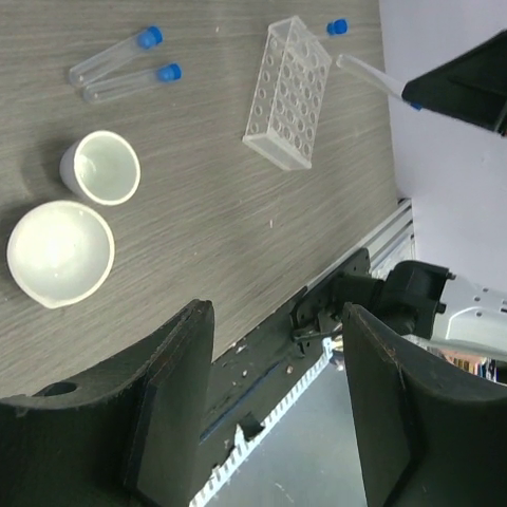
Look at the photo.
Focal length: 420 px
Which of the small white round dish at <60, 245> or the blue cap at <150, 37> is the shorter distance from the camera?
the small white round dish
